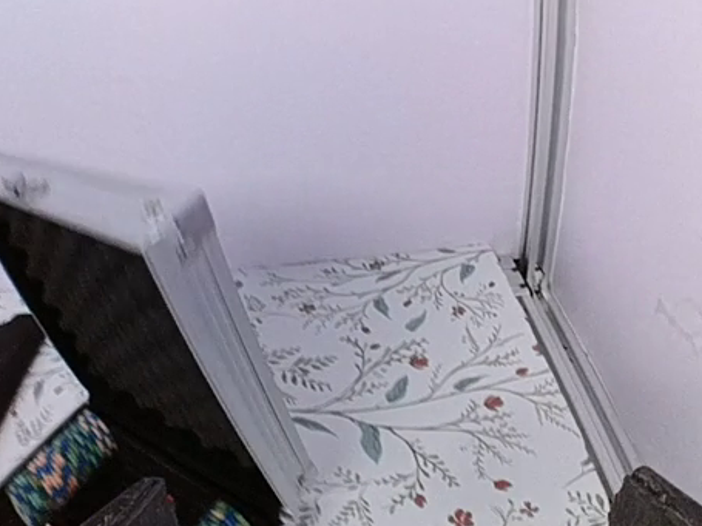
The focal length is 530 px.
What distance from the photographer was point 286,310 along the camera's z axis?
506 millimetres

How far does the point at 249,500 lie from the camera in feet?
0.965

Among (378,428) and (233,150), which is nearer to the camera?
(378,428)

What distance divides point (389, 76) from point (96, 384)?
0.362 m

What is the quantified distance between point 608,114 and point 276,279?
35.9cm

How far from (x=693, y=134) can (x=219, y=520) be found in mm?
371

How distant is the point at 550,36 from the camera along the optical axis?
41.8 centimetres

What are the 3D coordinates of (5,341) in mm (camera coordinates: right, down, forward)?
(-353, 83, 456)

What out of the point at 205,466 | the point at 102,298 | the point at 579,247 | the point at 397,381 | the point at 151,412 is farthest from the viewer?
the point at 579,247

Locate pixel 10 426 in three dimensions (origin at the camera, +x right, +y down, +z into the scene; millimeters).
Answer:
(-307, 148, 391)

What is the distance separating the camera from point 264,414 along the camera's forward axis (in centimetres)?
23.6

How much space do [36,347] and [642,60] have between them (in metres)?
0.595

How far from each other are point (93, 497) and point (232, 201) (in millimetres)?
311

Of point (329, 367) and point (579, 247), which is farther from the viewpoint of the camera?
point (579, 247)

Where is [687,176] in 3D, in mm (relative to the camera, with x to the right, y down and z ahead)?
(215, -54, 287)

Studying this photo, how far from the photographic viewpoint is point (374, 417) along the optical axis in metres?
0.390

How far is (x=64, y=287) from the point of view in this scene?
0.292m

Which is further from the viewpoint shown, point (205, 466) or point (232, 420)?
point (205, 466)

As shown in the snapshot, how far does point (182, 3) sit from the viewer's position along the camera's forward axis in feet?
1.348

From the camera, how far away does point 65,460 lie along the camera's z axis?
0.318m

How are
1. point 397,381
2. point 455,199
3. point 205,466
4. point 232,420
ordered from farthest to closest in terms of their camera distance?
point 455,199 → point 397,381 → point 205,466 → point 232,420

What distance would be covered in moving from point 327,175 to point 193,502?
32.4cm

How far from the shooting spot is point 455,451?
35.5cm
